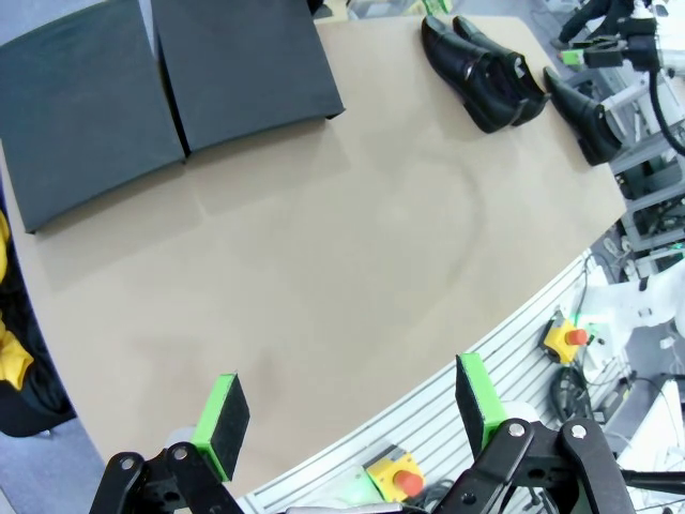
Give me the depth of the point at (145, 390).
40.2 cm
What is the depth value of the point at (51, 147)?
33.8 cm
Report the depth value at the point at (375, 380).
50.5 cm
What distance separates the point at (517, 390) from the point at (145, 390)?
71.5 cm
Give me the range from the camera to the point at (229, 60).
42.9 cm
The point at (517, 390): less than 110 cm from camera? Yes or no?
yes
